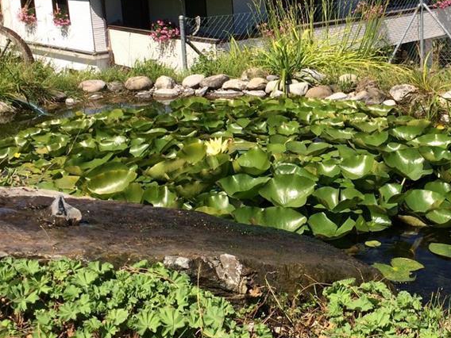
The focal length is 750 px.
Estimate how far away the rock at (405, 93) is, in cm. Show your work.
Endpoints: (391, 98), (416, 87)
Physical size ≈ 37.4 cm
Size in the image = √((416 − 391)² + (98 − 87)²) = 27 px
Distance = focal length × physical size ÷ size in the image = 750 × 37.4 ÷ 27 = 1038.9 cm
